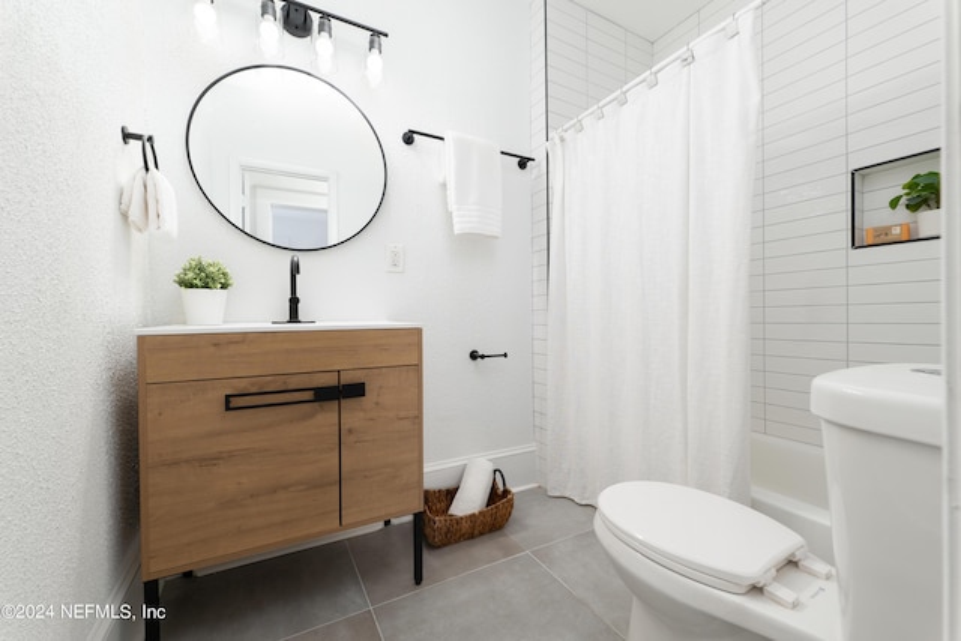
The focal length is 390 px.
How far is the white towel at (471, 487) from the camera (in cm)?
170.7
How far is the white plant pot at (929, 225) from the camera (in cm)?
148.4
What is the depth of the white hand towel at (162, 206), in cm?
109.3
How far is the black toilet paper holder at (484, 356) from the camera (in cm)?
189.8
